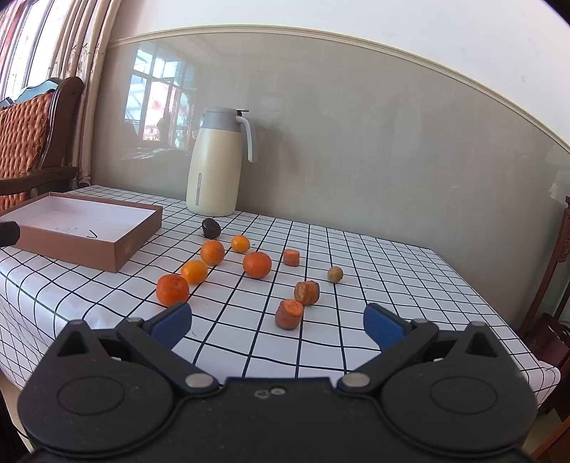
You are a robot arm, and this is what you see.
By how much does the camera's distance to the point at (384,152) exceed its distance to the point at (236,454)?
640 mm more distance.

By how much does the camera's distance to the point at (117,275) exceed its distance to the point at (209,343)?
75 mm more distance.

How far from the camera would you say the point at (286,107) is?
675 mm.

